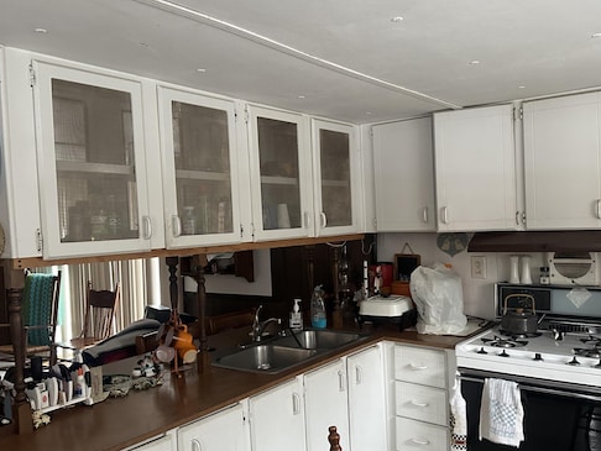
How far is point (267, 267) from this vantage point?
13.7ft

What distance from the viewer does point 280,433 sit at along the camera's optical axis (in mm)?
2419

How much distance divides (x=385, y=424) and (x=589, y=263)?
1466 mm

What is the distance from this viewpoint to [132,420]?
1.99 meters

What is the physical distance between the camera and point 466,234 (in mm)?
3401

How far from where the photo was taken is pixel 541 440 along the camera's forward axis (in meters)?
2.49

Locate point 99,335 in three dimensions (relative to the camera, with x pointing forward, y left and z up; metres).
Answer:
(5.80, 2.08, -1.15)

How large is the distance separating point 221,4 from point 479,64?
1.17 meters

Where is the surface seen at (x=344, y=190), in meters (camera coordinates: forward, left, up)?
(3.42, -0.28, 0.22)

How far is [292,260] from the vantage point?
3901 millimetres

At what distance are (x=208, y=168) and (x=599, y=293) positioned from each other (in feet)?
7.19

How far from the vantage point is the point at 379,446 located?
3.03 meters

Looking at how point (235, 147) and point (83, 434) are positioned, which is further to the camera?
point (235, 147)

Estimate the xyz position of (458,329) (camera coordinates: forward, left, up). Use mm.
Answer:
(3079, -912, -600)

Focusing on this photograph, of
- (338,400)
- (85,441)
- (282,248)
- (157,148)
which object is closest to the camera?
(85,441)

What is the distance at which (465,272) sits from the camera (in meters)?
3.43

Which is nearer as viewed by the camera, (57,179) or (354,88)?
(57,179)

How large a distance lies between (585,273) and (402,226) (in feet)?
3.58

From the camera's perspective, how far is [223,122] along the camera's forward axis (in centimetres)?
265

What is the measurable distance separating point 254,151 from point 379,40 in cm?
105

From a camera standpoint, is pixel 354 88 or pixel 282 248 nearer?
pixel 354 88

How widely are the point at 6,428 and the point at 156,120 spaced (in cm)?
127

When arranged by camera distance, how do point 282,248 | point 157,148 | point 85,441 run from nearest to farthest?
point 85,441 < point 157,148 < point 282,248
